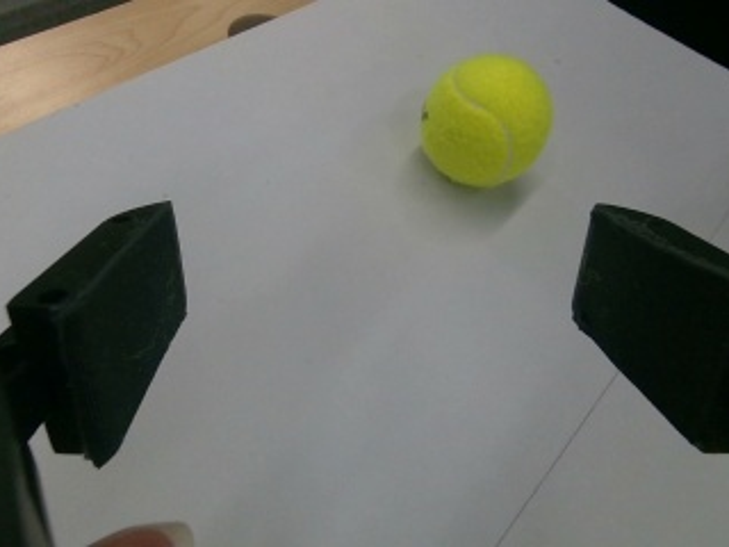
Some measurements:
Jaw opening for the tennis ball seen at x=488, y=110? 6.4 centimetres
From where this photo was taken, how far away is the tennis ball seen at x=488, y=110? 23.2 centimetres
